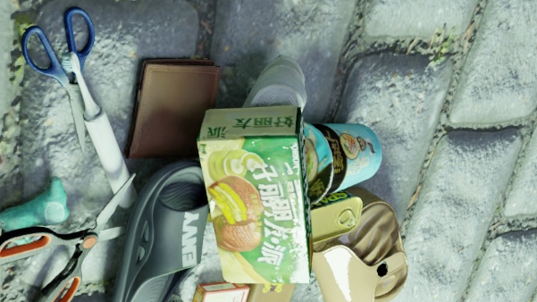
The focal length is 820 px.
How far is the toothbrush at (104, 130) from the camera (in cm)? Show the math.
Edges: (70, 57), (129, 206)
Physical size across the line of sight ≈ 18.2 cm
Size in pixels = √((129 - 70)² + (206 - 57)²) = 160 px
Depth = focal length · physical size / size in pixels = 820 · 18.2 / 160 = 93.3 cm
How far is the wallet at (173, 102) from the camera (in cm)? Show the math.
Edges: (173, 58), (173, 158)
Physical size across the line of sight ≈ 11.8 cm
Size in pixels = 158 - 58 = 100 px
Depth = focal length · physical size / size in pixels = 820 · 11.8 / 100 = 96.8 cm
